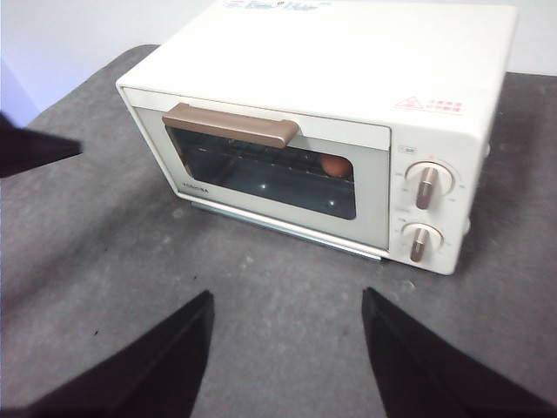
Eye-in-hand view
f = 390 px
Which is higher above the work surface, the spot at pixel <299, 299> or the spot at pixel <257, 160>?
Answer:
The spot at pixel <257, 160>.
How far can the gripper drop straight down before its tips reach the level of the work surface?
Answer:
27.7 cm.
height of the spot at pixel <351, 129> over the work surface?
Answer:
19.0 cm.
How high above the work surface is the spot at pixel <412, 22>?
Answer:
20.4 cm.
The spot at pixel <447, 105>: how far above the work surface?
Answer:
20.4 cm.
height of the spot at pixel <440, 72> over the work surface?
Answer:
20.3 cm.
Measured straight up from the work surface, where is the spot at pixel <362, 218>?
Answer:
7.7 cm.
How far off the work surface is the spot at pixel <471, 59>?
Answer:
20.3 cm.
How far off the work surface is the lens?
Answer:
38.7 cm.
